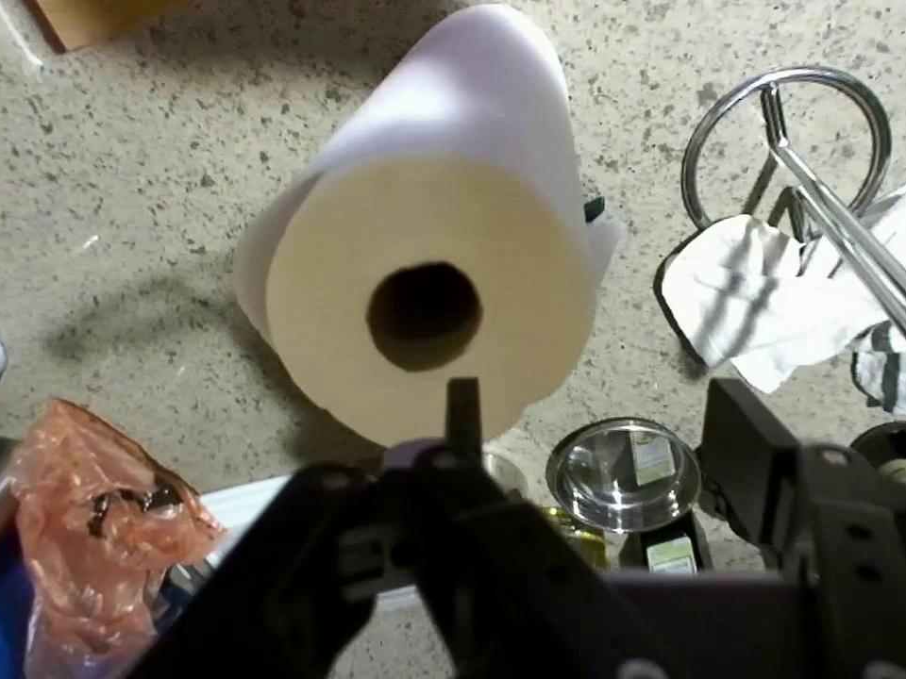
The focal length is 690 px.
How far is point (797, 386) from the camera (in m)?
0.583
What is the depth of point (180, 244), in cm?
56.6
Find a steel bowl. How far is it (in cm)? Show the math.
Position in the image: (625, 471)
Opposite edges: (545, 475), (698, 475)
Size in pixels = 698 − 545 = 153 px
Actual size ≈ 13.7 cm
Distance from the camera = focal length × actual size / size in pixels = 690 × 13.7 / 153 = 61.8 cm
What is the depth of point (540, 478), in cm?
66.4
